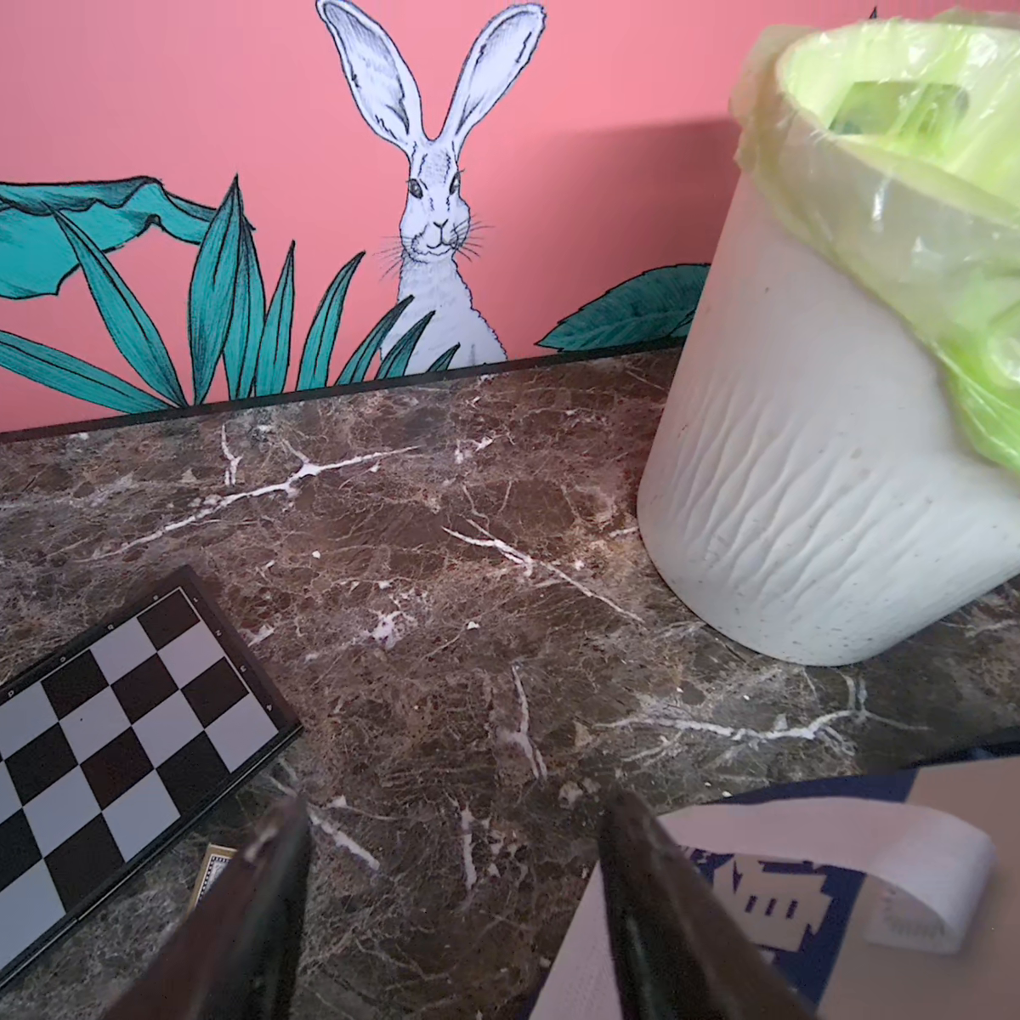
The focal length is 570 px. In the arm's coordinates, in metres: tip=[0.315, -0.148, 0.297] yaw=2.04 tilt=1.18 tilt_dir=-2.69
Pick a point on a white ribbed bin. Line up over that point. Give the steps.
White ribbed bin: at (826, 515)
Going straight down, the gripper lands at: (423, 962)
Offset right in the image ≈ 0.208 m
Offset up in the image ≈ 0.167 m
Image right, in the arm's axes = (cos(yaw), sin(yaw)) = (cos(2.04), sin(2.04)) = (-0.452, 0.892)
Image up, in the arm's axes = (-sin(yaw), cos(yaw)) = (-0.892, -0.452)
Move = offset right × image right + offset up × image up = 0.208 × (-0.452, 0.892) + 0.167 × (-0.892, -0.452) = (-0.243, 0.110) m
New position = tip + move = (0.315, -0.148) + (-0.243, 0.110) = (0.072, -0.038) m
Distance to move = √((-0.243)² + 0.110²) = 0.267 m
Lined up to begin with (within 0.02 m)? 0.267 ≥ 0.02, so no
